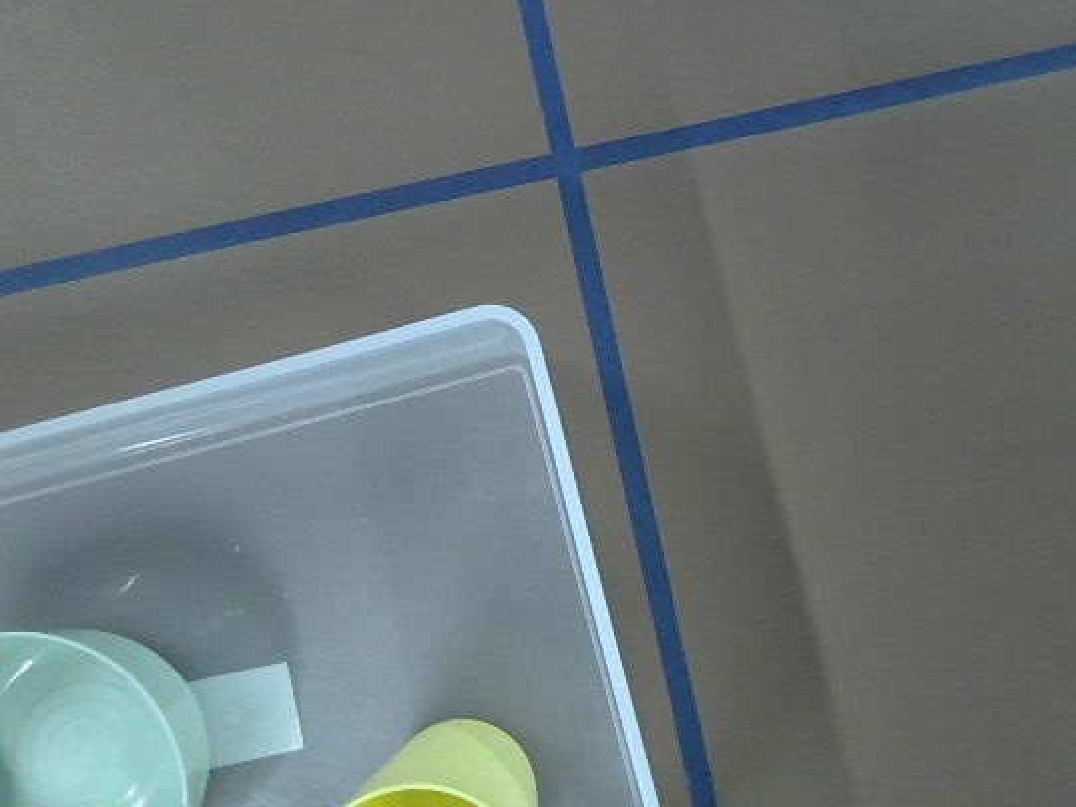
[request] Teleop here, how wide is the white label so I can set the jaws? Use cm. Round it. Just the number.
[reply] 4
[request] Depth to the white label, please. Use cm. Round it. Just the number.
[reply] 37
[request] I want to know how far the pale green cup is from the camera. Use cm. Round it. Just the number.
[reply] 36
